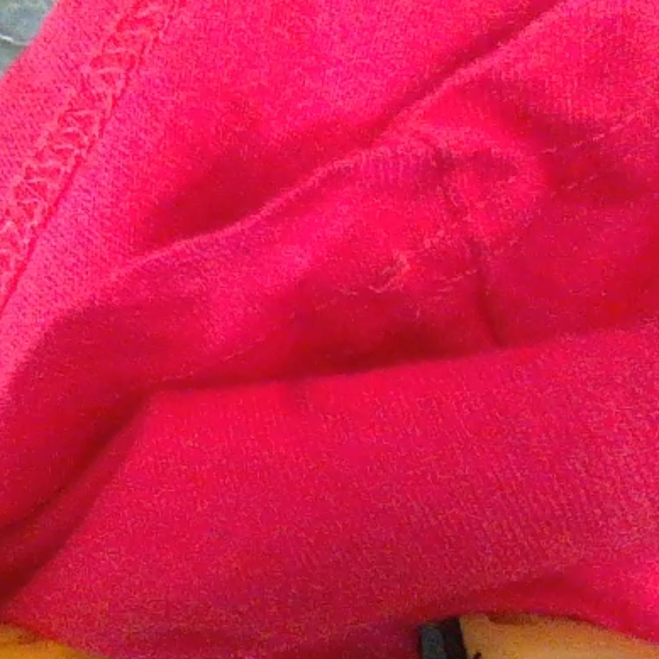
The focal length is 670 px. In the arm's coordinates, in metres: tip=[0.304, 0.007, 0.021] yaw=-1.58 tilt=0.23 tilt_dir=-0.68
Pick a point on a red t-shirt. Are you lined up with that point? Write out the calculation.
Red t-shirt: pixel (331, 307)
Spot straight below the gripper: (261, 619)
Gap right in the picture ≈ 0.009 m
Gap up in the picture ≈ 0.044 m
Picture right, in the arm's axes = (cos(yaw), sin(yaw)) = (cos(-1.58), sin(-1.58)) = (-0.009, -1.000)
Picture up, in the arm's axes = (-sin(yaw), cos(yaw)) = (1.000, -0.009)
Move = gap right × picture right + gap up × picture up = 0.009 × (-0.009, -1.000) + 0.044 × (1.000, -0.009) = (0.044, -0.009) m
Goal = tip + move = (0.304, 0.007) + (0.044, -0.009) = (0.348, -0.002) m
Distance to move = √(0.044² + (-0.009)²) = 0.045 m
Lined up (within 0.02 m)? 0.045 ≥ 0.02, so no
